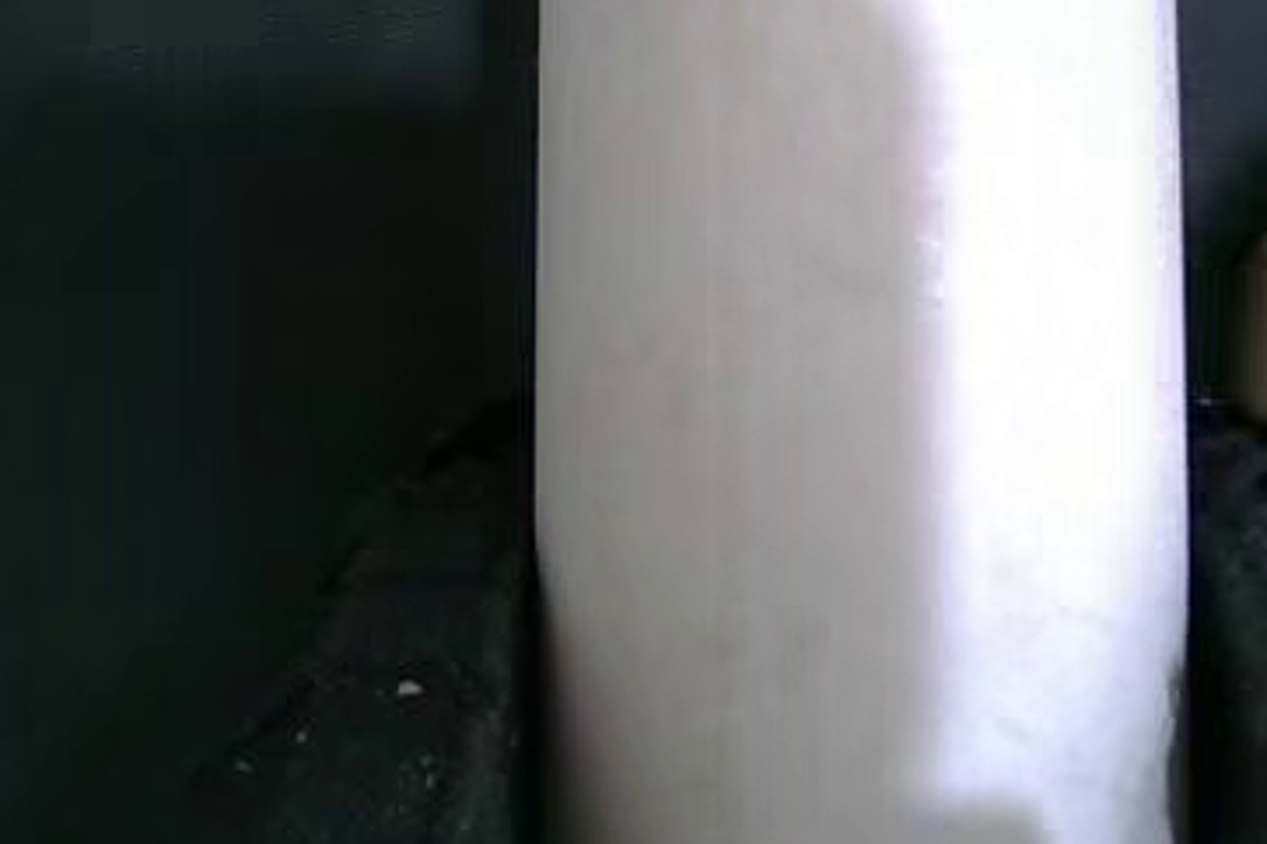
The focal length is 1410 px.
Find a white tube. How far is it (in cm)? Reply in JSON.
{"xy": [859, 362], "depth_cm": 6.9}
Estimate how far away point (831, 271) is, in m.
0.07
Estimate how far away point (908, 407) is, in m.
0.07
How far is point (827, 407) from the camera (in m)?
0.07
